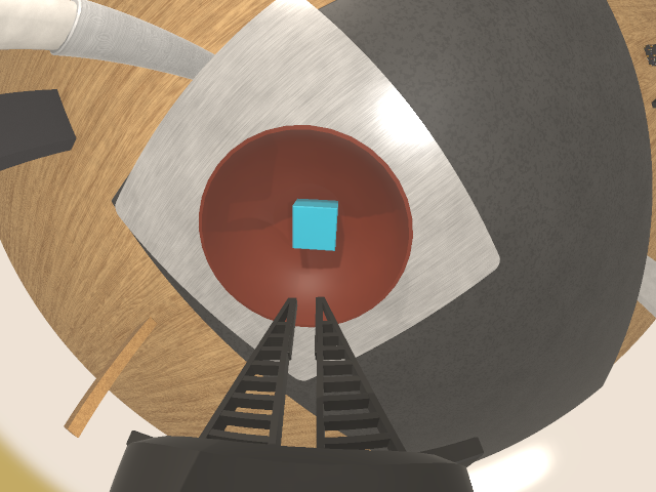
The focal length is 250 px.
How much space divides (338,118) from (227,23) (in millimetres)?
1199

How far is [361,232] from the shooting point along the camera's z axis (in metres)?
0.228

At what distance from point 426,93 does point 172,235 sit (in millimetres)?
294

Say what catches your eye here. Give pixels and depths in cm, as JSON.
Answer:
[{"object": "bowl", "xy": [263, 223], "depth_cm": 23.3}, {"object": "block", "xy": [315, 223], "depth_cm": 20.5}]

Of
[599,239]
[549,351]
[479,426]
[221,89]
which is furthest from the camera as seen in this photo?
[479,426]

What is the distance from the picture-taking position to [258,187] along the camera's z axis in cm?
21.2

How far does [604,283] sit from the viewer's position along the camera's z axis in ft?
0.821

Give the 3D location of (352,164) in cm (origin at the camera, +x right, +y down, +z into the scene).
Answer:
(1.9, -6.3, 19.0)

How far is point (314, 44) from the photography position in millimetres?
168

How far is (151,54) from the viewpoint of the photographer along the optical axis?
0.965 feet

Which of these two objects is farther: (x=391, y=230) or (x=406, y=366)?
(x=406, y=366)

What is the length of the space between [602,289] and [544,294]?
0.179 meters

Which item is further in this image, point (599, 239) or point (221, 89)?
point (599, 239)

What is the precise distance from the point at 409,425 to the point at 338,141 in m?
0.514

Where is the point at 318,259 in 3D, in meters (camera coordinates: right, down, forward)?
(-0.009, 0.013, 0.246)

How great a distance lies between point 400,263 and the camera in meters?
0.191

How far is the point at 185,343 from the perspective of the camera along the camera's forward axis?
5.393 ft

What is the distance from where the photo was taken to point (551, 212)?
0.215 meters
